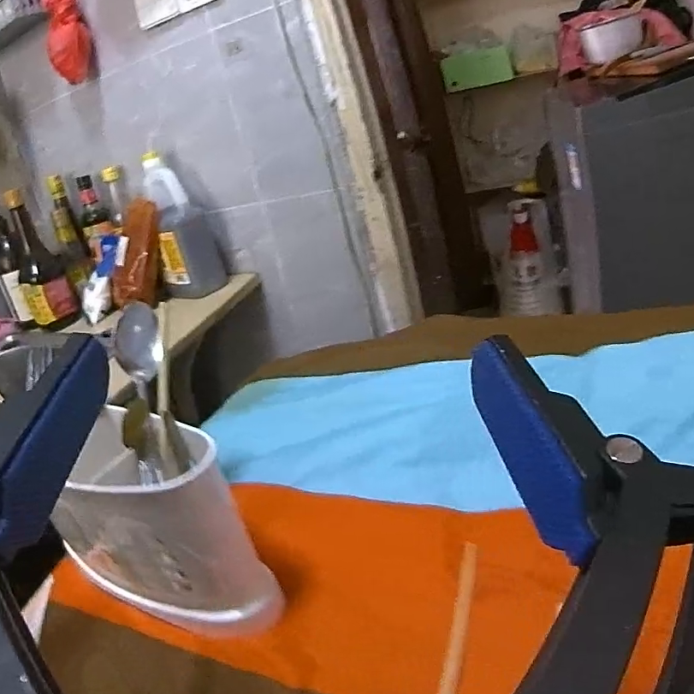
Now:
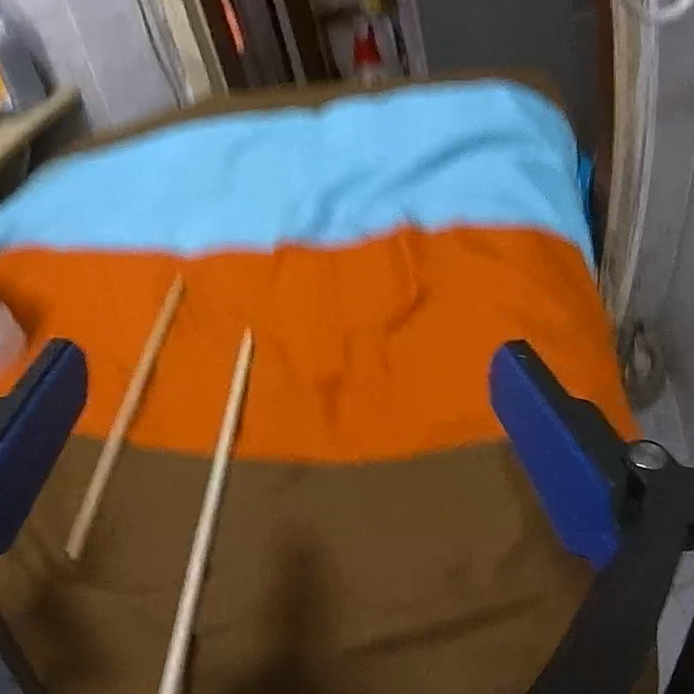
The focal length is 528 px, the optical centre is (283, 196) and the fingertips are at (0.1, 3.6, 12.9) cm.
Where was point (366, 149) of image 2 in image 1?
[640, 398]
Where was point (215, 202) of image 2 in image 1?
[490, 454]
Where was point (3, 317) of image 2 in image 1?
[268, 579]
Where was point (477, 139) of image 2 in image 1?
out of view
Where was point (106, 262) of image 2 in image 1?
[373, 515]
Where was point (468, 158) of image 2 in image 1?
out of view
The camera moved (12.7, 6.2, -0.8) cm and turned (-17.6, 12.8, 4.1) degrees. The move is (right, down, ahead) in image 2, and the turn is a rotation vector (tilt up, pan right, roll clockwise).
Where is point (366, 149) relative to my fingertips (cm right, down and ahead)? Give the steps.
Match in image 1: (640, 398)
Lens distortion: too large to triangulate
Depth by eye ≈ 37.8 cm
Right of the camera = (x - centre x) · depth / focal length = (366 - 283) · 37.8 / 528 = 5.9 cm
Down from the camera = (y - centre y) · depth / focal length = (149 - 196) · 37.8 / 528 = -3.4 cm
From the fingertips = (right, down, depth) - fingertips = (5.9, -3.4, 37.8) - (0.1, 3.6, 12.9) = (5.8, -7.0, 24.9) cm
Between the fingers? no
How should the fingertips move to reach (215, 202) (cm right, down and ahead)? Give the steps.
Match in image 1: (490, 454)
Lens distortion: too large to triangulate
Depth by eye ≈ 38.8 cm
Right of the camera = (x - centre x) · depth / focal length = (215 - 283) · 38.8 / 528 = -5.0 cm
Down from the camera = (y - centre y) · depth / focal length = (202 - 196) · 38.8 / 528 = 0.4 cm
From the fingertips = (right, down, depth) - fingertips = (-5.0, 0.4, 38.8) - (0.1, 3.6, 12.9) = (-5.1, -3.2, 25.9) cm
Between the fingers? no
